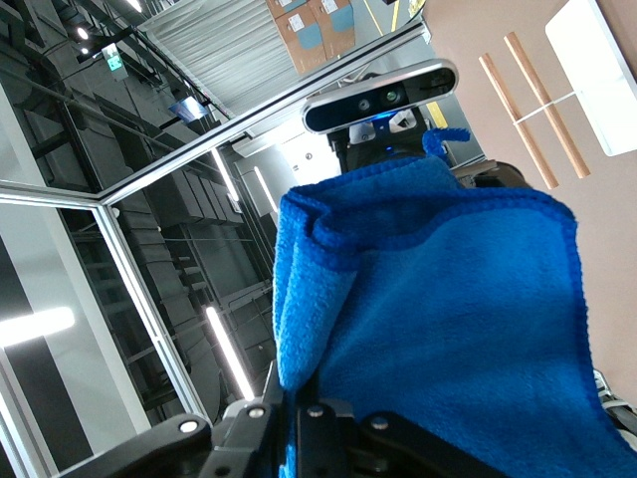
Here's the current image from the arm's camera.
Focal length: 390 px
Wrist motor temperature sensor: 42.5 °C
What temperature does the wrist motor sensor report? 42.5 °C
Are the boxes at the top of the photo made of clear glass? No, they appear to be cardboard.
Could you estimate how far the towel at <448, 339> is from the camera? around 15.3cm
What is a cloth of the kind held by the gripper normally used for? It is normally used for wiping, cleaning or drying surfaces.
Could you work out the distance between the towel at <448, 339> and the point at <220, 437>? around 9.2cm
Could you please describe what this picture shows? The picture shows a blue cloth held up by a black gripper in front of a camera device, with ceiling lights, metal framing and stacked cardboard boxes in the background.
